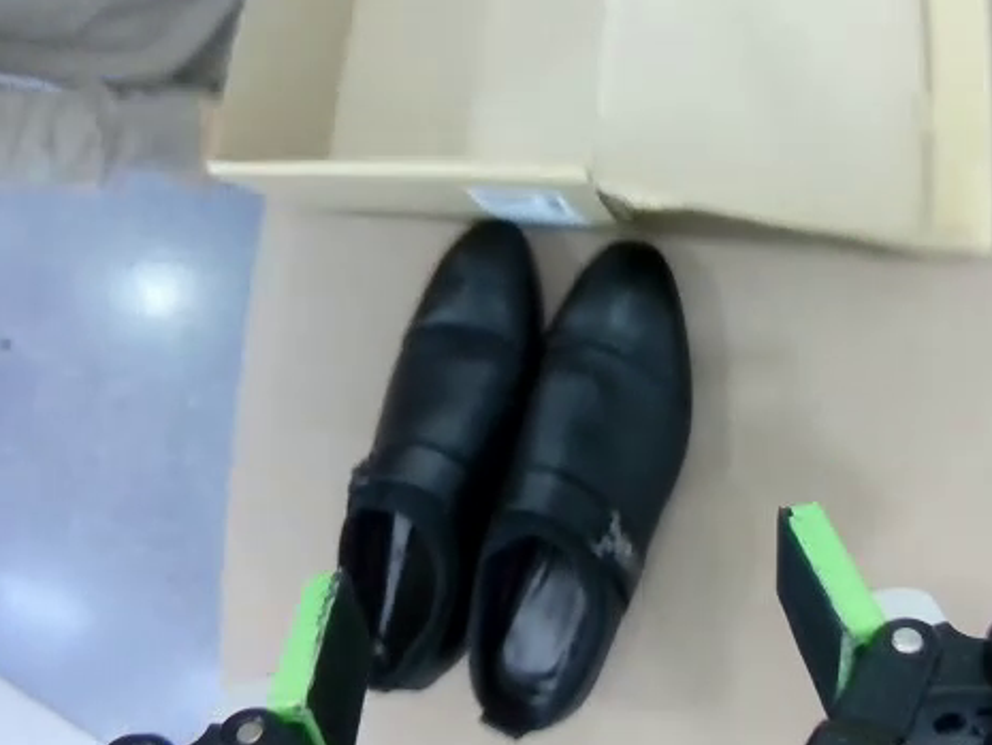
The span of the glossy black shoe at (427, 487) from edge to edge is 72 mm.
The actual length of the glossy black shoe at (427, 487) is close to 268 mm.
From where the picture was taken, the tan box at (545, 3) is about 467 mm away.
